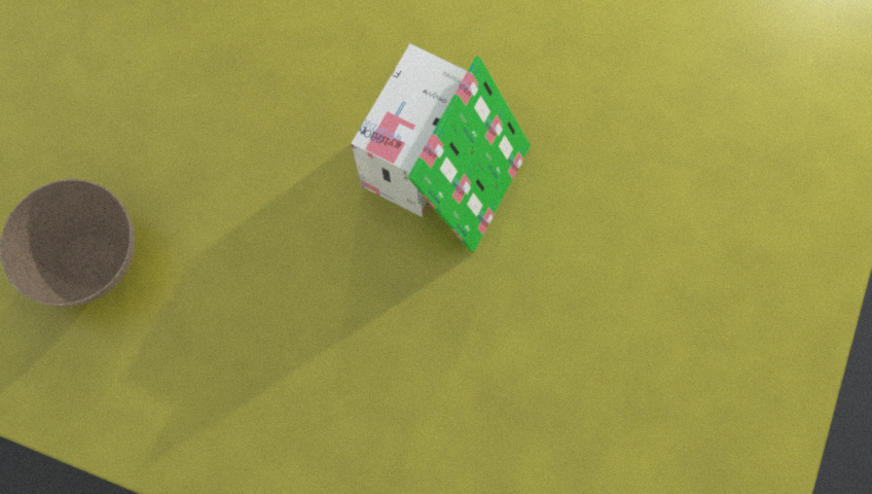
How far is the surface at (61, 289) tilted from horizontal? ~49°.
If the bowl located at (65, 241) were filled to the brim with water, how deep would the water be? ~5.4cm.
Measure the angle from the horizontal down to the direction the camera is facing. ~75°.
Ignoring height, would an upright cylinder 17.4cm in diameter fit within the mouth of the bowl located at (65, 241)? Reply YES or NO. NO.
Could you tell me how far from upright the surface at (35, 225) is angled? ~30°.
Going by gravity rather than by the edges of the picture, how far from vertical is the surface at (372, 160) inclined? ~1°.
